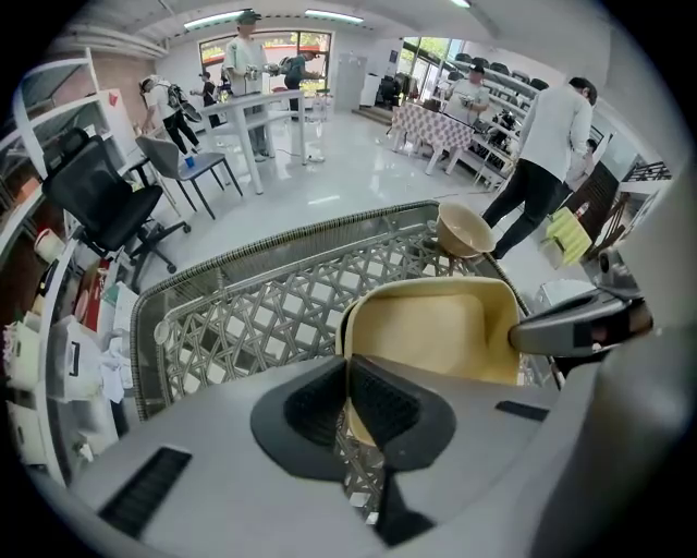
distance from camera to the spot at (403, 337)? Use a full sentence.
The spot at (403, 337) is at a depth of 5.7 inches.
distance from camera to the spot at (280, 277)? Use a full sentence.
The spot at (280, 277) is at a depth of 8.5 inches.
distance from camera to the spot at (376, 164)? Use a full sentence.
The spot at (376, 164) is at a depth of 70.3 inches.
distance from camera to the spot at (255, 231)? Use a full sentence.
The spot at (255, 231) is at a depth of 41.7 inches.
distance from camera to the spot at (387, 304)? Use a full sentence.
The spot at (387, 304) is at a depth of 5.7 inches.
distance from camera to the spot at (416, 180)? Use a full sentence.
The spot at (416, 180) is at a depth of 67.2 inches.
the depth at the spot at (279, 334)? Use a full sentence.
The camera is separated from the spot at (279, 334) by 7.2 inches.
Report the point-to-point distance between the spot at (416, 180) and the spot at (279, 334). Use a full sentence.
As the crow flies, the spot at (416, 180) to the spot at (279, 334) is 85.0 inches.
